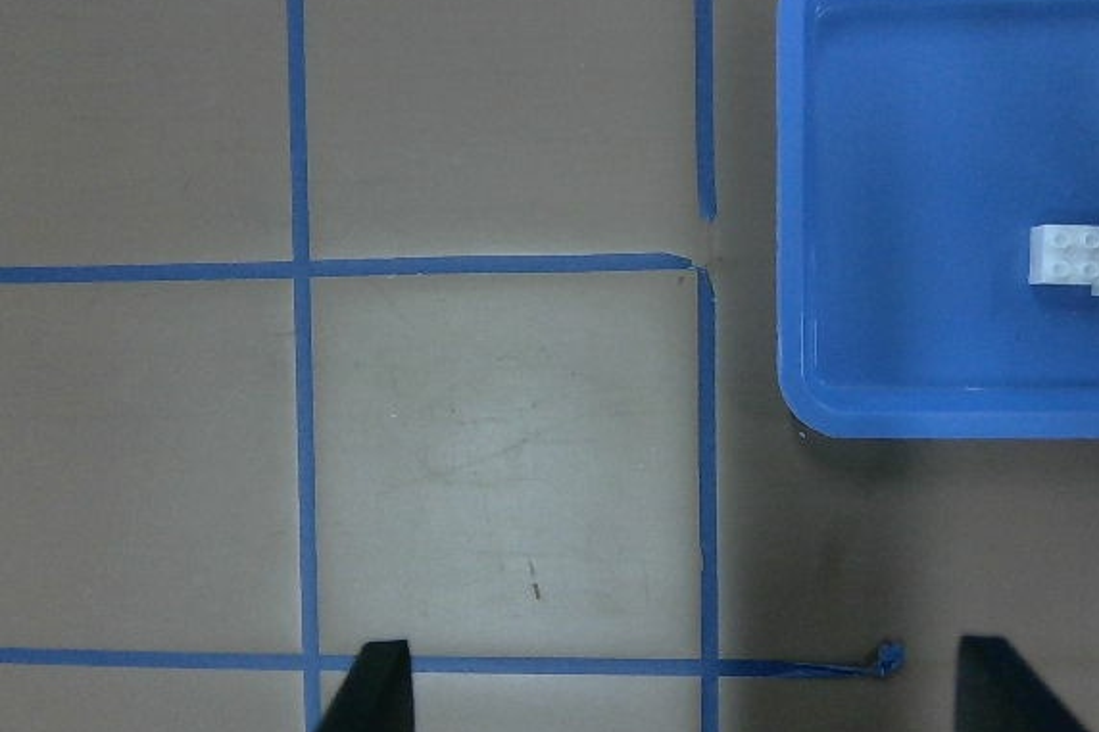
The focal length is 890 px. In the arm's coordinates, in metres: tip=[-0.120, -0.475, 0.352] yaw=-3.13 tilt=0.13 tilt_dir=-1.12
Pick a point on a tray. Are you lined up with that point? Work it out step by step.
Tray: pixel (980, 93)
Going straight down, the gripper lands at: (682, 429)
Error right in the picture ≈ 0.172 m
Error up in the picture ≈ 0.188 m
Picture right, in the arm's axes = (cos(yaw), sin(yaw)) = (cos(-3.13), sin(-3.13)) = (-1.000, -0.012)
Picture up, in the arm's axes = (-sin(yaw), cos(yaw)) = (0.012, -1.000)
Move = error right × picture right + error up × picture up = 0.172 × (-1.000, -0.012) + 0.188 × (0.012, -1.000) = (-0.170, -0.190) m
New position = tip + move = (-0.120, -0.475) + (-0.170, -0.190) = (-0.290, -0.665) m
Length of the move = √((-0.170)² + (-0.190)²) = 0.255 m
Lined up (within 0.02 m)? 0.255 ≥ 0.02, so no
